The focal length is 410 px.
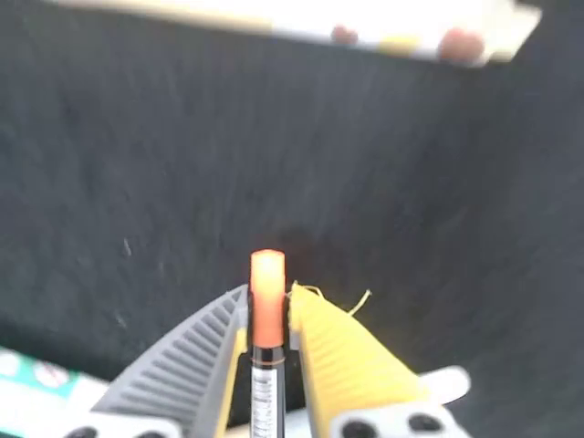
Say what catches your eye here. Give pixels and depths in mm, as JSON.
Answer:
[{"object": "orange cap", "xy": [266, 294], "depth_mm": 118}]

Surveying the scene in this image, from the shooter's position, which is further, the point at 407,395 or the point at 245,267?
the point at 245,267

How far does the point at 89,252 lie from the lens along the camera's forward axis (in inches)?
4.90

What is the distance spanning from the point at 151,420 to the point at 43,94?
0.087 meters

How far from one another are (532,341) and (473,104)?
4.26 inches

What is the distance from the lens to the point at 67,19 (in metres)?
0.107

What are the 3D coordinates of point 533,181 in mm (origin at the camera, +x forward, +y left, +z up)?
(155, -93, 12)

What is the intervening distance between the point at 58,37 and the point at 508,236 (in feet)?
0.535

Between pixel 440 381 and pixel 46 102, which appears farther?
pixel 440 381

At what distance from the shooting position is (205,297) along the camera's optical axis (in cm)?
13.7

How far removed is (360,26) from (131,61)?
6.7 cm

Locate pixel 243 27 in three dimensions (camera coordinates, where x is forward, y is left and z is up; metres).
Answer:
(0.117, 0.011, 0.052)

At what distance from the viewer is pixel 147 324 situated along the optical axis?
135 millimetres

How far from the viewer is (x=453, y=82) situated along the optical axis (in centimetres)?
13.6

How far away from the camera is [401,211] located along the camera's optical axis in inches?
5.74

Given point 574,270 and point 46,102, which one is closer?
point 46,102

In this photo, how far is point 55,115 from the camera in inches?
4.43

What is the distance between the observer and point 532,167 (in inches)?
6.01
